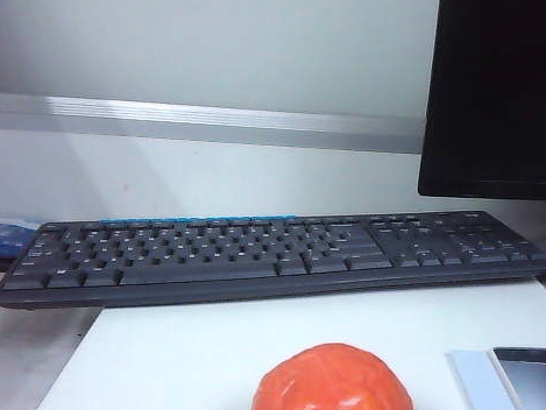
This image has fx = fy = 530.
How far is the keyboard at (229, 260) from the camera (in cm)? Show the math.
Actual size: about 44.0 cm
Opposite edges: (11, 267), (545, 252)
Apparent size = sqrt((545 - 11)^2 + (267 - 252)^2) = 534 px
Depth = focal length * actual size / apparent size = 530 * 44.0 / 534 = 43.7 cm
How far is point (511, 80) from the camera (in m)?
0.394
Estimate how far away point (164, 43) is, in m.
0.556
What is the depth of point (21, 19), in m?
0.523
